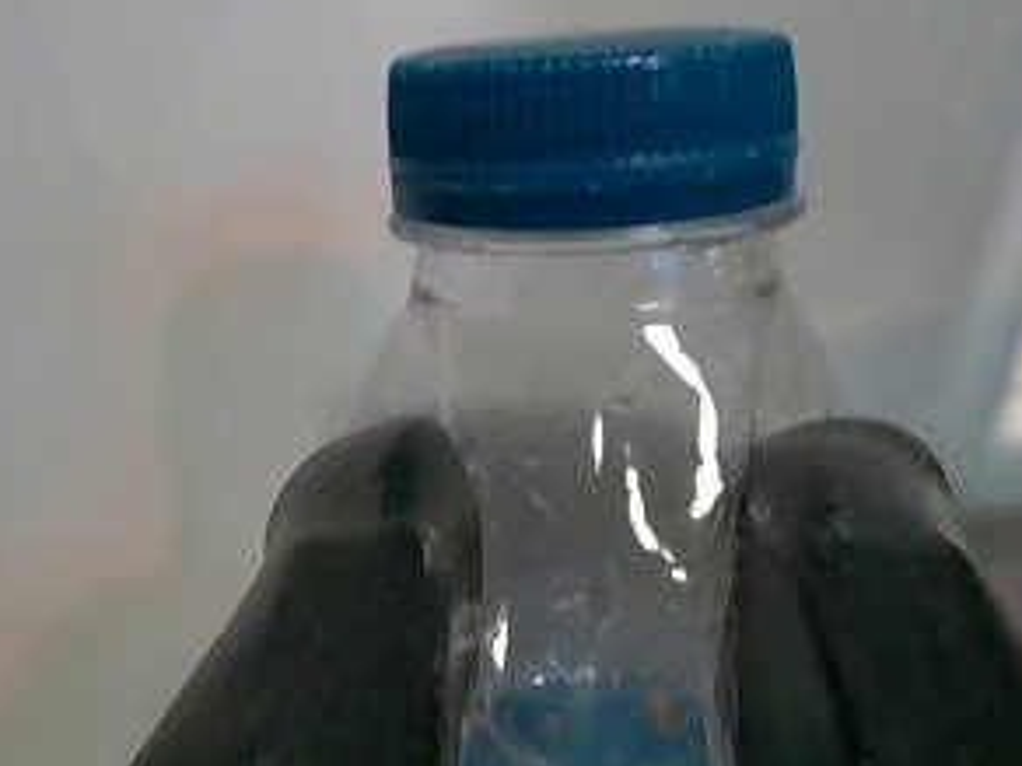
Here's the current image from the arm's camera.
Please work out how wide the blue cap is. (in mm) 12 millimetres
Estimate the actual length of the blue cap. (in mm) 27 millimetres
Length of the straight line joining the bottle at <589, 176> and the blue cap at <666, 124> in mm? 6 millimetres
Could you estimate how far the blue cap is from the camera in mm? 88 millimetres
